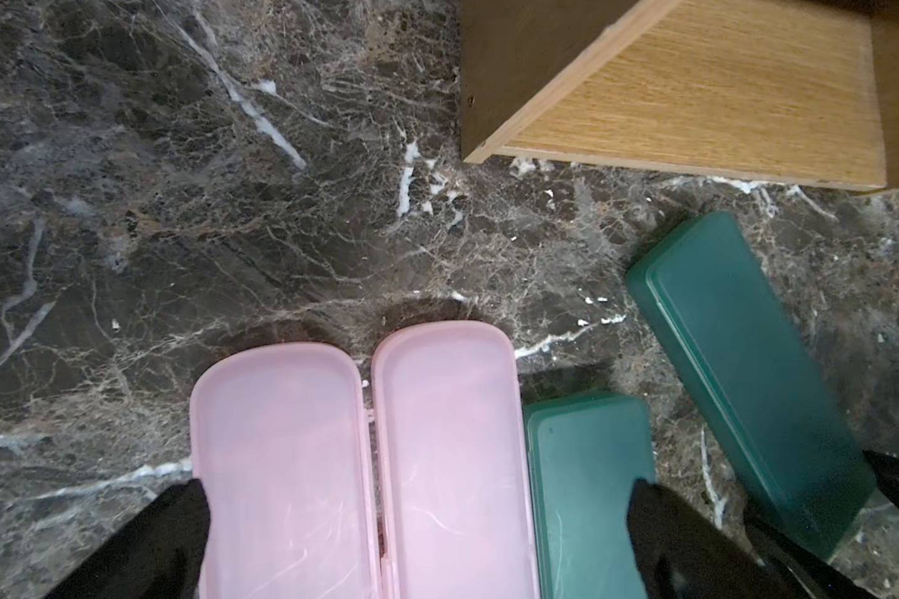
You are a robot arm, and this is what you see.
**How far sideways must you move the gripper to be aligned with the green case at (702,293)? Round it. Write numbers in words.**
right by sixteen centimetres

**If the hand keeps moving straight where it points, how far until the fingertips are level with the green case at (702,293)? Round it. Write numbers in words.**
fifteen centimetres

